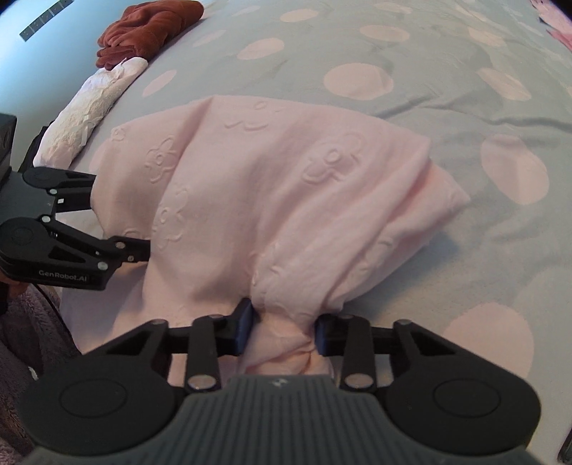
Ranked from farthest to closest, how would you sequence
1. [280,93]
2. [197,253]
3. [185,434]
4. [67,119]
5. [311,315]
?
[67,119] → [280,93] → [197,253] → [311,315] → [185,434]

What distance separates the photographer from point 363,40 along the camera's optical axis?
0.269 meters

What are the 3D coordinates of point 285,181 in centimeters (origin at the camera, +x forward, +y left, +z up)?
(11.5, -0.2, 2.6)

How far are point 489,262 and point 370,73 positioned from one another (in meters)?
0.220

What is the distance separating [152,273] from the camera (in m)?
0.163

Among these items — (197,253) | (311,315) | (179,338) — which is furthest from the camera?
(197,253)

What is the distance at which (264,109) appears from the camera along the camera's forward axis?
128 millimetres

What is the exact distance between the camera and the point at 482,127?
6.67 inches

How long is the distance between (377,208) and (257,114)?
78mm

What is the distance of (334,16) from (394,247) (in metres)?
0.442

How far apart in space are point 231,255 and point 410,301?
0.104m

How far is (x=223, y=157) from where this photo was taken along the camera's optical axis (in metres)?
0.128

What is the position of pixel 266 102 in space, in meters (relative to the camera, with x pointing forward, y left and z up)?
(0.131, 0.008, 0.074)

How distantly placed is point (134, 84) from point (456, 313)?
0.601m

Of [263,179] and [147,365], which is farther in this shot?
[263,179]

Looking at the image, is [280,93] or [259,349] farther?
[280,93]

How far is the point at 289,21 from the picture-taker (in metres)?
0.350

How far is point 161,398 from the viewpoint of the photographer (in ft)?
0.154

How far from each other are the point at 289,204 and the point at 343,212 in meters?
0.024

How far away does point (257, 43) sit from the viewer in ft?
1.086

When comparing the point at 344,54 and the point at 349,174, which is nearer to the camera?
the point at 349,174

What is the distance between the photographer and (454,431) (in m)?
0.034

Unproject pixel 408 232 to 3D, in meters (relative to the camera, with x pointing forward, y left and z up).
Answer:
(0.099, -0.050, 0.003)
